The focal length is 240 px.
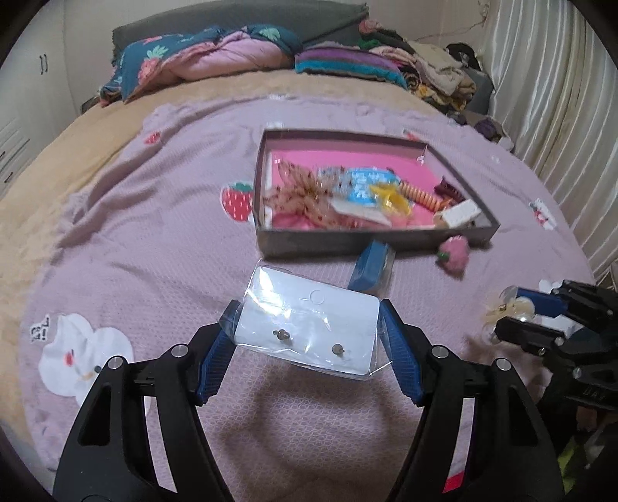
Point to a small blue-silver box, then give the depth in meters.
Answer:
(371, 267), 0.190 meters

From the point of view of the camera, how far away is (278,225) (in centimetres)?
25.3

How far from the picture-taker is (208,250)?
0.223 m

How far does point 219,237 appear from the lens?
236 millimetres

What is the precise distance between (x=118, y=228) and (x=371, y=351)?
0.310 m

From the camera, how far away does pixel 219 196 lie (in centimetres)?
27.1

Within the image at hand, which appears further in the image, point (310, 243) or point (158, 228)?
point (158, 228)

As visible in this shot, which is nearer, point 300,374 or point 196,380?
point 196,380

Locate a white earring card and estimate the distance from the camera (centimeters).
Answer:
[309,332], 9.9 centimeters

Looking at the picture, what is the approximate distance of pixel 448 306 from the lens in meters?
0.202

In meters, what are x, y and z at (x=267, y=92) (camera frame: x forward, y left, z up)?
(0.650, 0.134, 0.501)

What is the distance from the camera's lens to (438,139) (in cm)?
48.2

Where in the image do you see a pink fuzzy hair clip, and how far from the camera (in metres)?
(454,251), 0.214 metres

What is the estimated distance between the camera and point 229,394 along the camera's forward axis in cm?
14.2

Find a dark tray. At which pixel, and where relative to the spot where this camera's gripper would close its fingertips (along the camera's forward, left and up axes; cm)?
(348, 241), offset (8.4, -3.6, 3.9)

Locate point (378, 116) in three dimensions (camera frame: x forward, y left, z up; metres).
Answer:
(0.526, -0.178, 0.330)

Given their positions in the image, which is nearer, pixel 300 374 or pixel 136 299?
pixel 300 374

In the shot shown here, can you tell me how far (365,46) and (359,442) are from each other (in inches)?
84.54

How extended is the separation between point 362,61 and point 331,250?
1197 mm

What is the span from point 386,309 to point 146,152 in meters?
0.426

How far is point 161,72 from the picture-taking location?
74.1 cm
